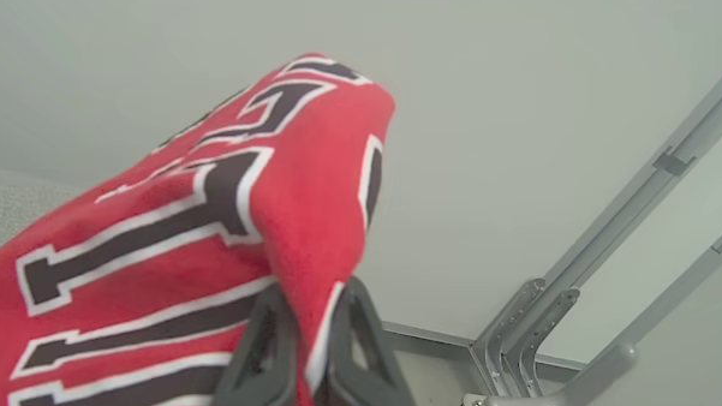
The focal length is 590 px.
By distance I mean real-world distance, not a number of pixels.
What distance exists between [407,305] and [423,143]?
28.8cm

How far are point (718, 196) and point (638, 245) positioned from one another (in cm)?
12.7

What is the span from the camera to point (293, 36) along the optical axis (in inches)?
25.00

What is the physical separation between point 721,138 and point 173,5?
0.719 m

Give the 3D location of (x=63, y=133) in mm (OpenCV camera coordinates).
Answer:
(-330, -76, 631)

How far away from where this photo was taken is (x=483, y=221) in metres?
0.856

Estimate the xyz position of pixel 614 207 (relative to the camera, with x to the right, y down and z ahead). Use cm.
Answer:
(36.3, 0.8, 89.3)

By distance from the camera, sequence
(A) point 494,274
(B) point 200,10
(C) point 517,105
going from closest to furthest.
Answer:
(B) point 200,10 < (C) point 517,105 < (A) point 494,274

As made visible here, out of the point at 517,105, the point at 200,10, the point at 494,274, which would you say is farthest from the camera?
the point at 494,274

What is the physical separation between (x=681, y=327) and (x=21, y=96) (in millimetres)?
825

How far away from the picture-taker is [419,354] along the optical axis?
1021 mm

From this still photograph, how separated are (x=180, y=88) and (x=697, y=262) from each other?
2.159ft

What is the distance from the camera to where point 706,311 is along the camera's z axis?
748 mm

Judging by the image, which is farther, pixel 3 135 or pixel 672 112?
pixel 672 112

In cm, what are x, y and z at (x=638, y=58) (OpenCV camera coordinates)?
(33.1, -17.3, 75.7)

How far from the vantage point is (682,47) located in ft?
2.507

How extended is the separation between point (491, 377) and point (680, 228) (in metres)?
0.372

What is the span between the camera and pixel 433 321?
0.961 m

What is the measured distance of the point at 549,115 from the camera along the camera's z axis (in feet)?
2.549

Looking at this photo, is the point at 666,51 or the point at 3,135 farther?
the point at 666,51

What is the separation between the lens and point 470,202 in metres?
0.828

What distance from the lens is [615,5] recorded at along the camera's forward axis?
2.324ft
